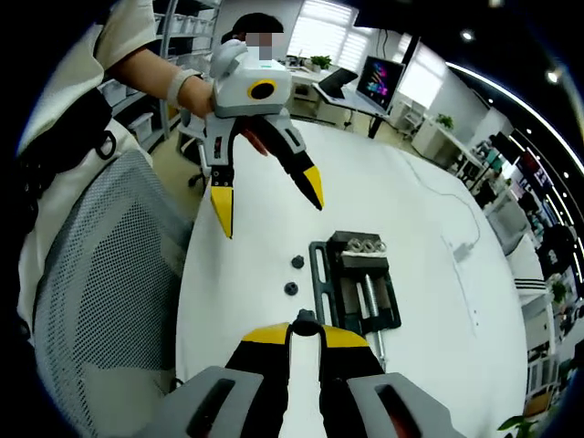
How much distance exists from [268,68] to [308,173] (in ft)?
0.397

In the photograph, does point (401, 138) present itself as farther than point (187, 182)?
Yes

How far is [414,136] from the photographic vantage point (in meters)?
3.191

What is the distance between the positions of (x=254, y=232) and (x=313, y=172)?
5.40 inches

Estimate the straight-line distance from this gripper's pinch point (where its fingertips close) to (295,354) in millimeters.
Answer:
120

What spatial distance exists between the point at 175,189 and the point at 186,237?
1.228 m

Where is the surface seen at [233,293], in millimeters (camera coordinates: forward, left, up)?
(231, 88, -79)

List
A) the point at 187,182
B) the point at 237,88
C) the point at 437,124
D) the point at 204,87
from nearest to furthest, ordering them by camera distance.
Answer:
the point at 237,88 < the point at 204,87 < the point at 187,182 < the point at 437,124

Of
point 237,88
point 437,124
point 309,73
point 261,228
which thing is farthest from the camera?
point 437,124

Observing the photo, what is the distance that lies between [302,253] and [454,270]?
39.9 cm

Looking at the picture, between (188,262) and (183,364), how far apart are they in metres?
0.140

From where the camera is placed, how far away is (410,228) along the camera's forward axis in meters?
0.403

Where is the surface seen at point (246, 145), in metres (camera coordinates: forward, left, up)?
(0.430, 0.134, 0.213)

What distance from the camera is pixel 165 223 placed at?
231 millimetres

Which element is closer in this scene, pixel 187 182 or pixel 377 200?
pixel 377 200

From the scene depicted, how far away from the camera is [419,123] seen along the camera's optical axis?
3025mm

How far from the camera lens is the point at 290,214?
0.332 meters

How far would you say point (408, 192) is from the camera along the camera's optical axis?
19.74 inches

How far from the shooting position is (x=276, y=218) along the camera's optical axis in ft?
1.050

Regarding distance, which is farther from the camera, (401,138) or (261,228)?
(401,138)

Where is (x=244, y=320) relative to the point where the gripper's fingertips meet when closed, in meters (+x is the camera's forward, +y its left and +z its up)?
(0.089, 0.075, -0.048)

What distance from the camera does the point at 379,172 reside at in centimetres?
51.3

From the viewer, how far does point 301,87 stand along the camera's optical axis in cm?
310.9

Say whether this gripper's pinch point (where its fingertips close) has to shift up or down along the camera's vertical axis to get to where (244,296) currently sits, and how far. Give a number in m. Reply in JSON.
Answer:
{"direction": "down", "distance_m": 0.021}

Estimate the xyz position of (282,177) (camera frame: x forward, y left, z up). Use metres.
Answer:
(0.387, 0.039, 0.113)

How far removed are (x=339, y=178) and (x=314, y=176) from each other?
247 mm

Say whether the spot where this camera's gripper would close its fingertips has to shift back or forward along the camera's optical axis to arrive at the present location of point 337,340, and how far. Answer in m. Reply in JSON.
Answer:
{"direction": "back", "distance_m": 0.039}
